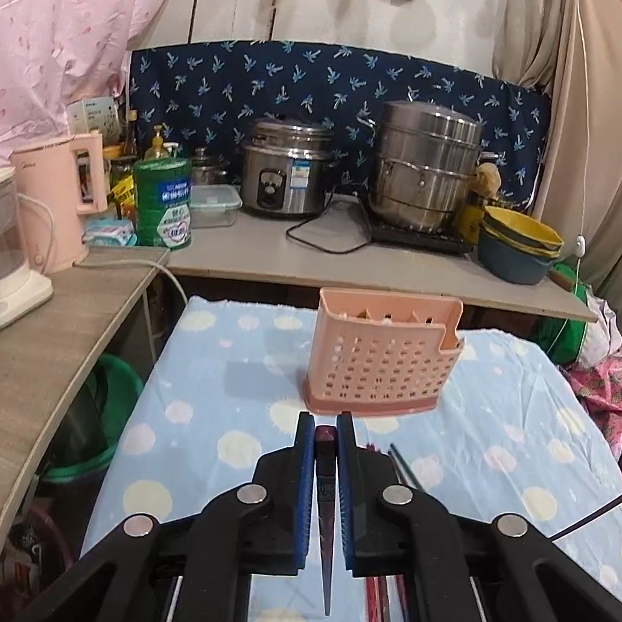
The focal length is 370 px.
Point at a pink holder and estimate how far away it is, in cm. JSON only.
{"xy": [385, 355], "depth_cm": 41.9}
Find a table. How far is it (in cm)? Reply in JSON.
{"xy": [215, 391], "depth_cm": 45.3}
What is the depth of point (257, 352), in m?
0.535
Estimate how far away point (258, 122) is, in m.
0.865
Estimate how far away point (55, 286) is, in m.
0.522
